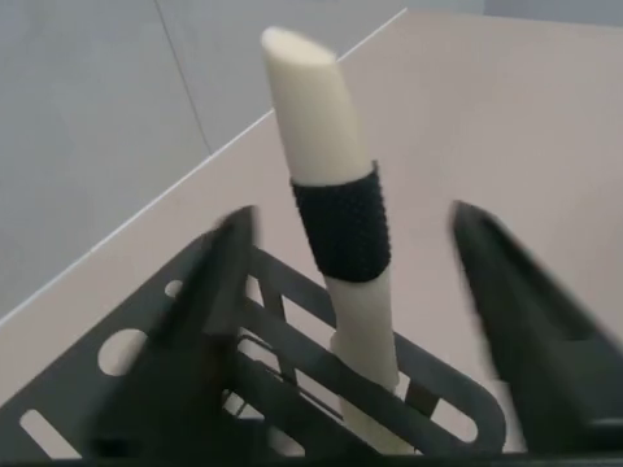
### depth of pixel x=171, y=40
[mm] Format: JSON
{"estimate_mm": 511}

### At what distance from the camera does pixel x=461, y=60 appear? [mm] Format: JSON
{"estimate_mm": 754}

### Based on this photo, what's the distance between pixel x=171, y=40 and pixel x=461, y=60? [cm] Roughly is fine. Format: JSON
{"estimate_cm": 51}

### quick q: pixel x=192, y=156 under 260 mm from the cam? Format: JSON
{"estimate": false}

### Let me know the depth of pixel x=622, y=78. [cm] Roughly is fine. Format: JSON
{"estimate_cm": 66}

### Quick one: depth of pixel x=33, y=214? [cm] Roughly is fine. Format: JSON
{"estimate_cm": 45}

